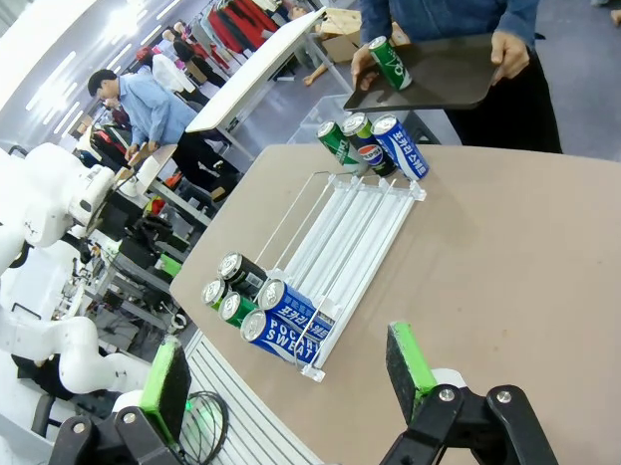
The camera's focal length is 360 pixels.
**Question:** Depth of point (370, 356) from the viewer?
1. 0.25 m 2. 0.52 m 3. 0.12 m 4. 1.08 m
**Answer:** 2.

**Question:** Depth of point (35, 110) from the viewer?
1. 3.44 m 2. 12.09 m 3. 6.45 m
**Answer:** 1.

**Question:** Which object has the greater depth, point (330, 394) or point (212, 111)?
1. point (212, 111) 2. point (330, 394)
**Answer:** 1.

